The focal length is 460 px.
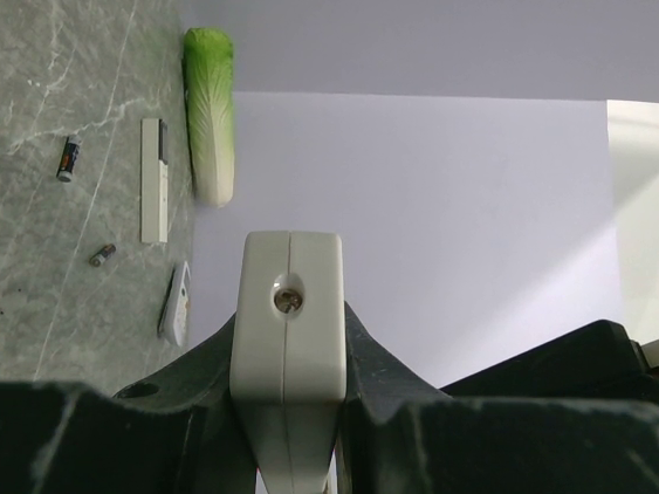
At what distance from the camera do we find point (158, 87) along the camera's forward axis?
0.63 metres

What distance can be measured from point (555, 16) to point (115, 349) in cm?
85.4

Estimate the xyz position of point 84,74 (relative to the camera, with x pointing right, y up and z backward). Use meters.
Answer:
(-0.219, 0.155, -0.403)

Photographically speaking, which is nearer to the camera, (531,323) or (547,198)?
(531,323)

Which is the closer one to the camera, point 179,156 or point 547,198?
point 179,156

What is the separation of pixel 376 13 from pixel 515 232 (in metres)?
0.50

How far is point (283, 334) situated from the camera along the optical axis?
7.7 centimetres

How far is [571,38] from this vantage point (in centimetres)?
84.0

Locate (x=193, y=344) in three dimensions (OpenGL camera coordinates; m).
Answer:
(-0.248, -0.178, -0.829)

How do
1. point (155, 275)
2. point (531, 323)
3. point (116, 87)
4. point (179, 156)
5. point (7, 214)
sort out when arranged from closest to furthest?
point (7, 214) → point (116, 87) → point (155, 275) → point (179, 156) → point (531, 323)

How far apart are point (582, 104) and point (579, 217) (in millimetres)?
259

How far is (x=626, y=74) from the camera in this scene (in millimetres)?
938

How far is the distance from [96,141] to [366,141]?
621mm

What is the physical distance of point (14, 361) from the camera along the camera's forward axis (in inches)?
11.78

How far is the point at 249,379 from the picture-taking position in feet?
0.24

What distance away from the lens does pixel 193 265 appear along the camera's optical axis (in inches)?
33.95

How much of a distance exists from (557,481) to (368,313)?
0.85 m

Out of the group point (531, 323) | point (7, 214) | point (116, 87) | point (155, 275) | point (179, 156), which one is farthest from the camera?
point (531, 323)

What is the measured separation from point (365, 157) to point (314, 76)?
0.19m

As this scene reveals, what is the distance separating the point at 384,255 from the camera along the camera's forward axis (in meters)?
0.90

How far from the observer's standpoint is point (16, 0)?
305 millimetres

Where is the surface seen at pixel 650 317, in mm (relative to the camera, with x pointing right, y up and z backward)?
(692, -153, -990)
